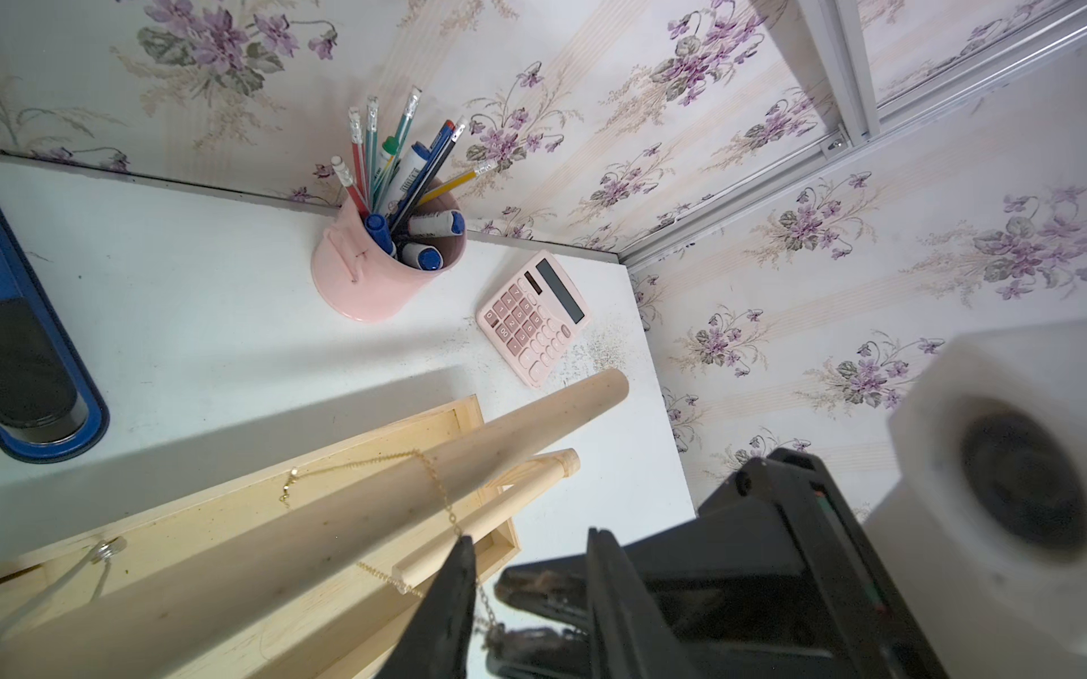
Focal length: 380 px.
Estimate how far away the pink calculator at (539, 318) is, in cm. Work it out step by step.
Physical size: about 11.7 cm
Opposite edges: (505, 283), (566, 347)
Apparent size = sqrt((566 - 505)^2 + (347 - 283)^2) = 88 px
Depth = focal length * physical size / apparent size = 380 * 11.7 / 88 = 50.5 cm
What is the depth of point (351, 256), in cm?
28.2
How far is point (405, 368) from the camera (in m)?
0.380
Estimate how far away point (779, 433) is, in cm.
64.1
